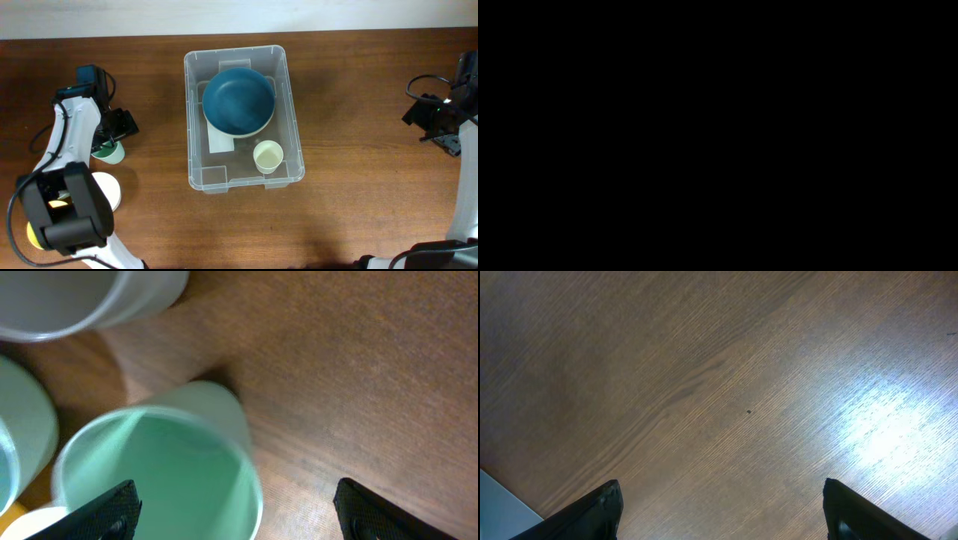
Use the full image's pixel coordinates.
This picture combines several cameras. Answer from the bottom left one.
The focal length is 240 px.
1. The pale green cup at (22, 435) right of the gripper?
No.
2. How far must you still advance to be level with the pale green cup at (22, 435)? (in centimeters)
4.9 cm.
